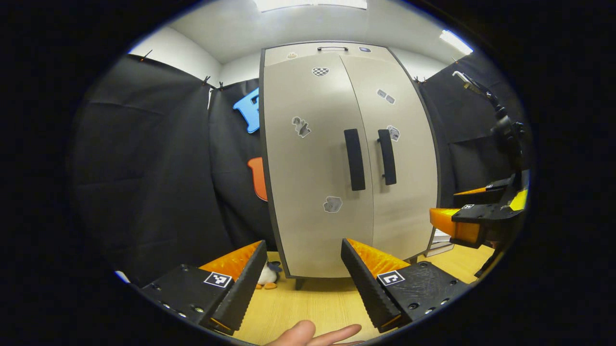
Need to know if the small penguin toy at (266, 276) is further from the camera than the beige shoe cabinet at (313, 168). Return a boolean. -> true
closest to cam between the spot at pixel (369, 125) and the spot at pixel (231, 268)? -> the spot at pixel (231, 268)
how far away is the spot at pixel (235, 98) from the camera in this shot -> 779 millimetres
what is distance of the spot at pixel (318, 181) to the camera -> 338 millimetres
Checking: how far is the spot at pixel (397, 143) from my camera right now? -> 300 millimetres
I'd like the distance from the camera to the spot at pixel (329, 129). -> 326 millimetres
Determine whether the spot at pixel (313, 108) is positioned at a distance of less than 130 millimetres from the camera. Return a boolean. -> false
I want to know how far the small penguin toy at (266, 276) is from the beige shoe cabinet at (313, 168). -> 482 millimetres
